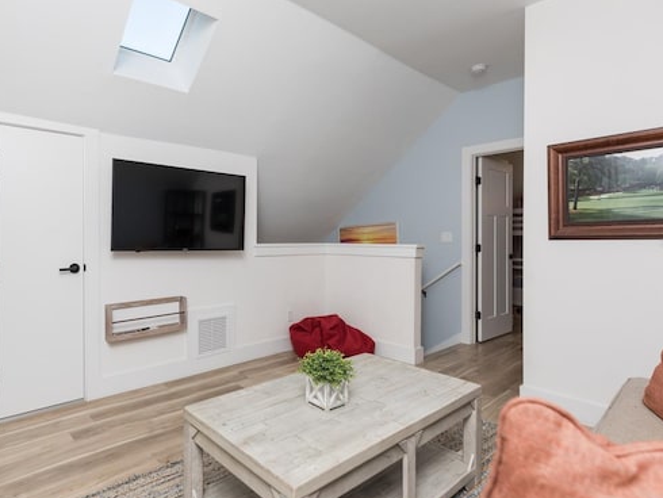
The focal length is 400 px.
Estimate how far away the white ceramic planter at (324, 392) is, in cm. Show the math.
Endpoints: (305, 393), (349, 393)
Real span ≈ 18.1 cm
Apparent span = 349 - 305 = 44 px
Depth = focal length * real span / apparent span = 400 * 18.1 / 44 = 164.5 cm
